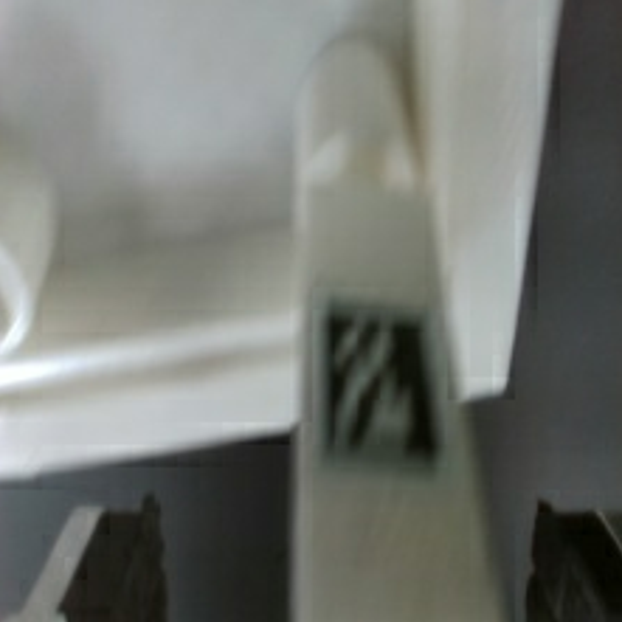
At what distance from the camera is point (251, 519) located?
0.820 feet

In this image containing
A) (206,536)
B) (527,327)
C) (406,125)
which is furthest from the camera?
(206,536)

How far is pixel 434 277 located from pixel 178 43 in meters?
0.088

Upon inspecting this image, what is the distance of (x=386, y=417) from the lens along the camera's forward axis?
8.2cm

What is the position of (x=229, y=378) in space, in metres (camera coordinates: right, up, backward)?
(-0.029, -0.013, -0.158)

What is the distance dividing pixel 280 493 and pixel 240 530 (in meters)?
0.031

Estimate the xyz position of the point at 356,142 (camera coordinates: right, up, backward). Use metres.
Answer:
(0.012, 0.026, -0.122)

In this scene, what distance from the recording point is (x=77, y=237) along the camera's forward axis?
164mm

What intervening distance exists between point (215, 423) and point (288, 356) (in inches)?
1.37

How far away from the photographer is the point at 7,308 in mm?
147

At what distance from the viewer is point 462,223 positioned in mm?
132

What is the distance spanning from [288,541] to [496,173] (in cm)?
17.8

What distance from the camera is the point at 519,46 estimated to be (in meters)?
0.109

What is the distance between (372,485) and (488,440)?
6.58 inches

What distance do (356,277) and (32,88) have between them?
0.369 ft

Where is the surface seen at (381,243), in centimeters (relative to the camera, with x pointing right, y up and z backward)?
(1.6, 0.9, -10.0)

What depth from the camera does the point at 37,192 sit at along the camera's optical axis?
147mm

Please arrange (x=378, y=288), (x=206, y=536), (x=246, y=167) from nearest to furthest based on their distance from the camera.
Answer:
(x=378, y=288) → (x=246, y=167) → (x=206, y=536)

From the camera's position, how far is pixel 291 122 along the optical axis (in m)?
0.146

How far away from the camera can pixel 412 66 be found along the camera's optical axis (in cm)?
13.9

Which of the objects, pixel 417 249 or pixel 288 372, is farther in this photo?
pixel 288 372

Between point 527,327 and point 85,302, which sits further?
point 527,327

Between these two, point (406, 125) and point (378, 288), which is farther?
point (406, 125)
